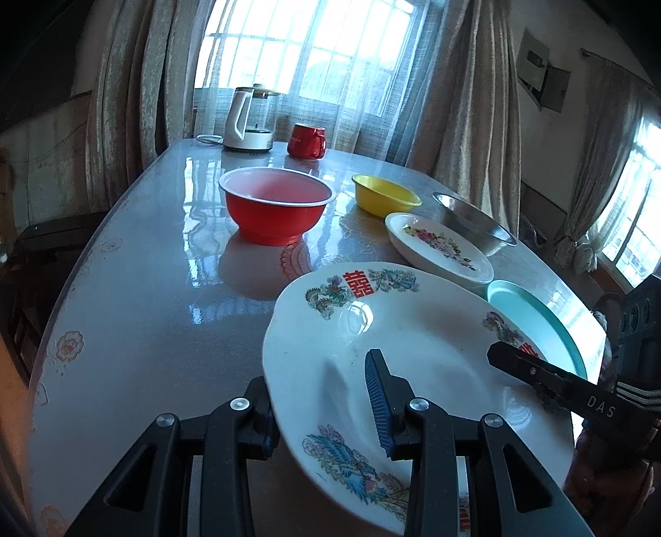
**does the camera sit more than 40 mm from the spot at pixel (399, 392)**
yes

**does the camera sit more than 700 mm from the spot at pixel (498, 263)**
no

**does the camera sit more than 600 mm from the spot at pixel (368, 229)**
no

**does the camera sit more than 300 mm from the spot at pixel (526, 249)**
yes

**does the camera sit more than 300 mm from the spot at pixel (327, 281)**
no

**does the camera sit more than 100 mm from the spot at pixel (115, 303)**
yes

